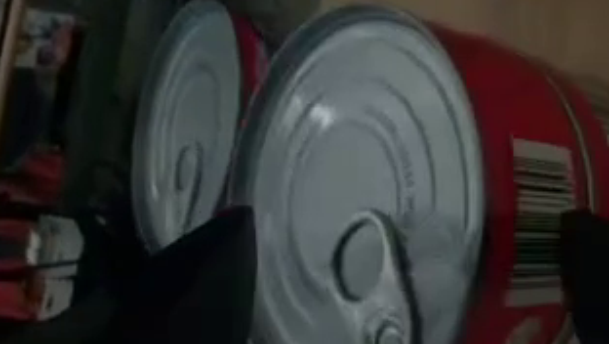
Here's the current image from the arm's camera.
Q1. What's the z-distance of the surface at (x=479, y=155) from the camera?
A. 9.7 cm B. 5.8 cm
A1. A. 9.7 cm

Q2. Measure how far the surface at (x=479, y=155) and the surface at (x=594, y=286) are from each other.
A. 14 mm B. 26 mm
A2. B. 26 mm

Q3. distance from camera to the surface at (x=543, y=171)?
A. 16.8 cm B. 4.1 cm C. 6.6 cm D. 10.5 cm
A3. D. 10.5 cm

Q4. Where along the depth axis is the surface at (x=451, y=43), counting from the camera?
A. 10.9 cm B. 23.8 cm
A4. A. 10.9 cm

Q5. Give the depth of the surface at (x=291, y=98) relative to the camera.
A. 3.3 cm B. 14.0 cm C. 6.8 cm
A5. B. 14.0 cm

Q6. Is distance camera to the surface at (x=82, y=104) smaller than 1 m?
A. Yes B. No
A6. B. No

